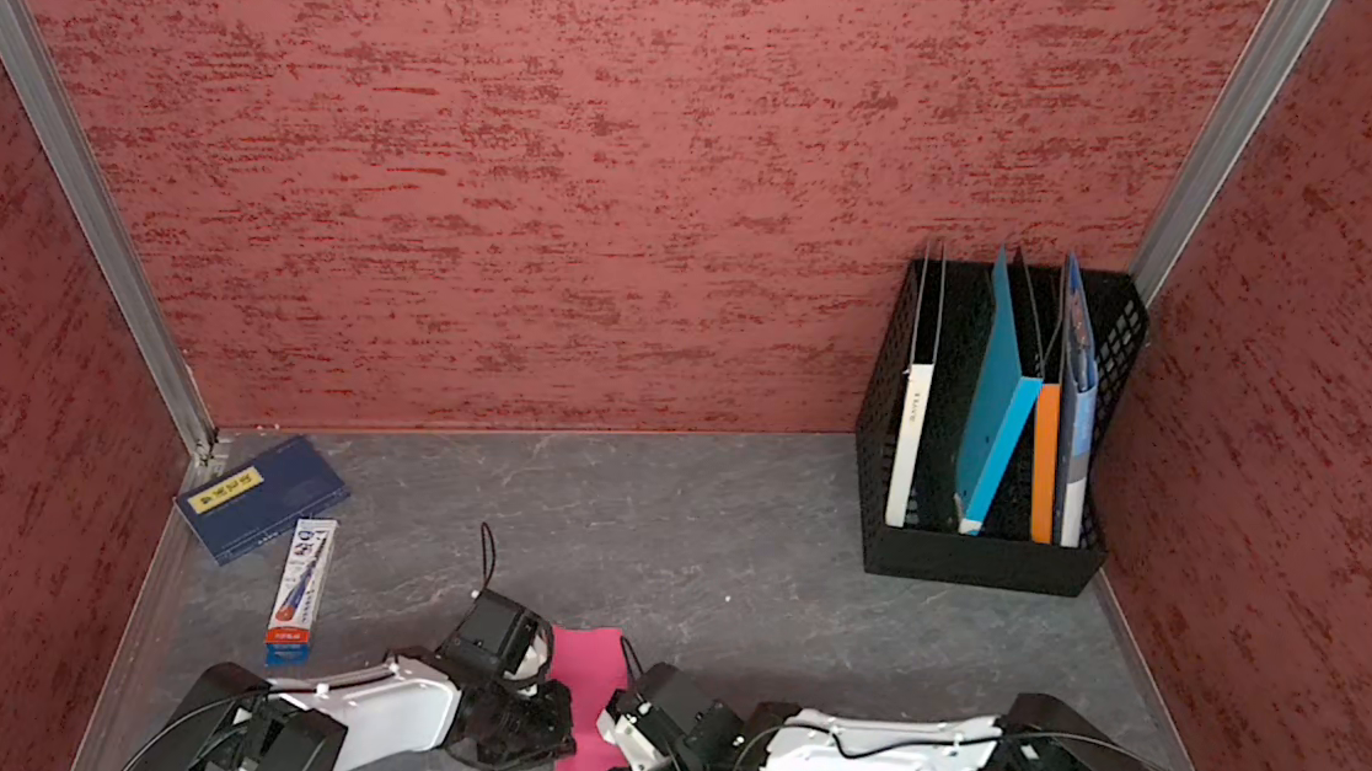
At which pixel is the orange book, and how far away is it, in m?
(1048, 424), 0.912 m
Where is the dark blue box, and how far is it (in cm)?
(253, 503), 114.3 cm
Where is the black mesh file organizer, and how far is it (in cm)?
(985, 449), 94.5 cm
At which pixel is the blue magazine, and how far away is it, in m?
(1077, 406), 0.862 m
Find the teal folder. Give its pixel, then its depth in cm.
(1000, 410), 89.1 cm
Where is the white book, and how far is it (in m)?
(918, 381), 0.887 m
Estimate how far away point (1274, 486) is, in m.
0.871
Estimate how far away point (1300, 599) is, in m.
0.840
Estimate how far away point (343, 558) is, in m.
1.097
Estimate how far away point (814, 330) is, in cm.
113.2
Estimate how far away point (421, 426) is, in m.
1.265
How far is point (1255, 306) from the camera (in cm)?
89.9
